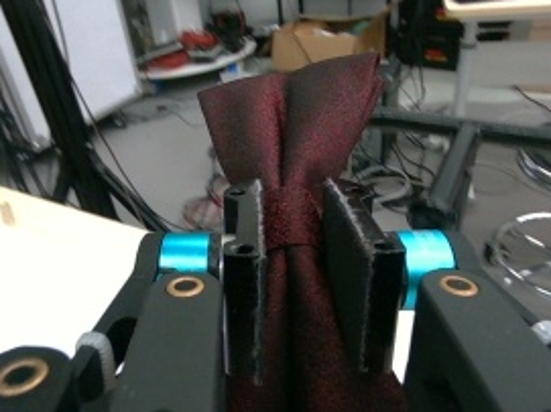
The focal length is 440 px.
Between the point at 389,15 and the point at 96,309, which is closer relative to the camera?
the point at 96,309

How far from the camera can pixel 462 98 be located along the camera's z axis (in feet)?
5.087

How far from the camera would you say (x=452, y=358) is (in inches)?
2.38

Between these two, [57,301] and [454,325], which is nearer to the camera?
[454,325]

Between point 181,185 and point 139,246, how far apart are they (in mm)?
1726

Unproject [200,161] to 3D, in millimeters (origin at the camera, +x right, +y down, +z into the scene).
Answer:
(-333, -197, 1930)

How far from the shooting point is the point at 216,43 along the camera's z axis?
9.120 ft

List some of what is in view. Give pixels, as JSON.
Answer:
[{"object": "dark red bow tie", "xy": [295, 110]}]

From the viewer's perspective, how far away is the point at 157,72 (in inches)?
101.93

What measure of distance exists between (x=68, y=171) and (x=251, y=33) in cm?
215.6

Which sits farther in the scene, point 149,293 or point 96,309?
point 96,309

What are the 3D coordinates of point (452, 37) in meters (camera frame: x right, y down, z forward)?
(0.947, -0.910, 2.420)

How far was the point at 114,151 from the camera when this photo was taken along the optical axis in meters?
2.079

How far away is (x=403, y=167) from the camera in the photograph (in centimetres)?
172.2

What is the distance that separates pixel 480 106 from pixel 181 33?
174.8cm

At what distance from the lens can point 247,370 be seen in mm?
85

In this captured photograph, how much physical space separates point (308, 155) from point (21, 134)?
1955 mm

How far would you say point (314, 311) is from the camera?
0.095 meters
